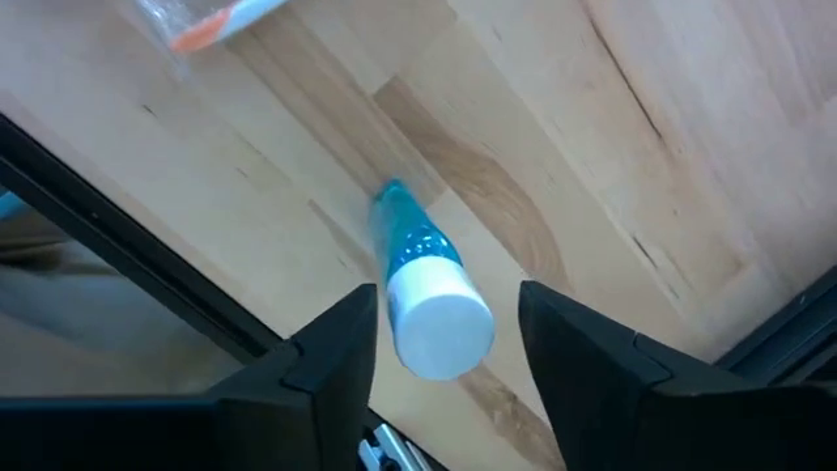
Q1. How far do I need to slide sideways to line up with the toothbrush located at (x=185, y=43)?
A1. 0.090 metres left

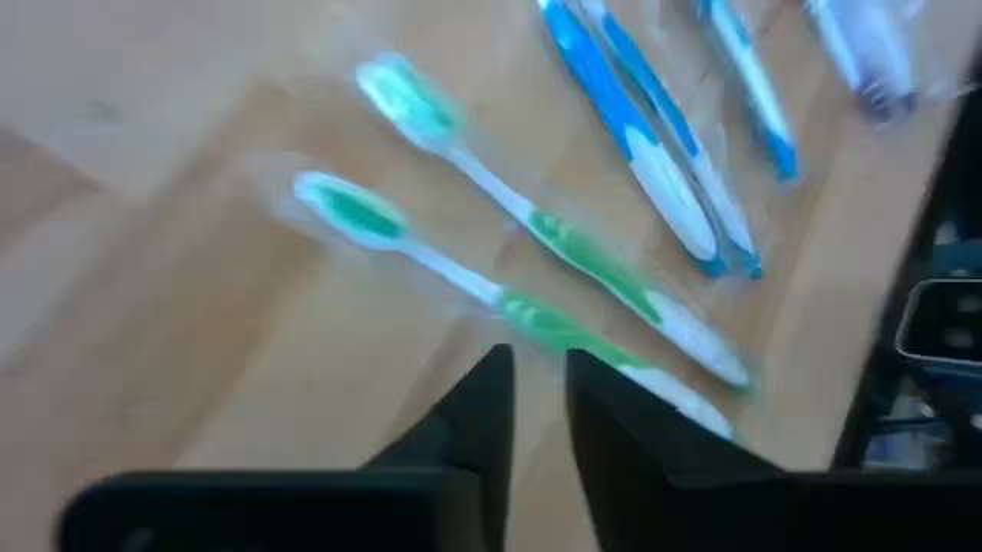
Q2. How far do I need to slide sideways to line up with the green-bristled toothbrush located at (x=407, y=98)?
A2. 0.040 metres left

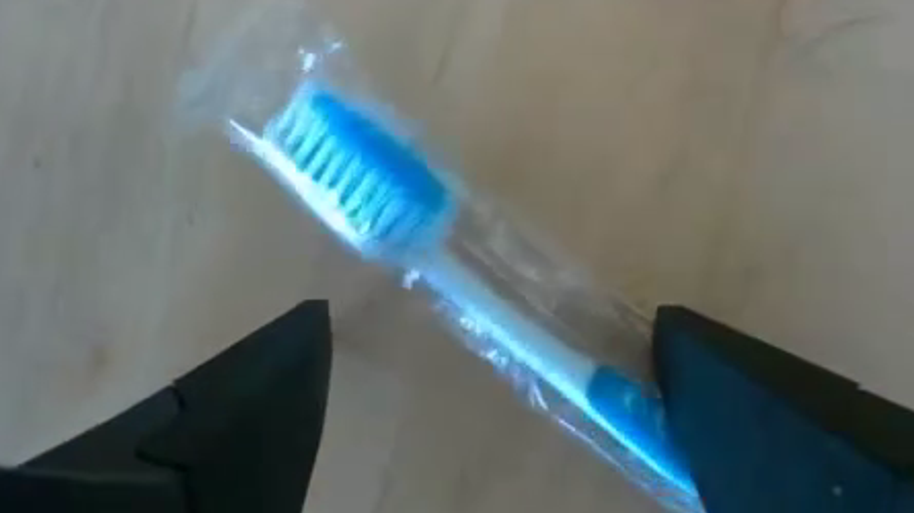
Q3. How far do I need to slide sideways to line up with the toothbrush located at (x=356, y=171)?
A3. 0.022 metres left

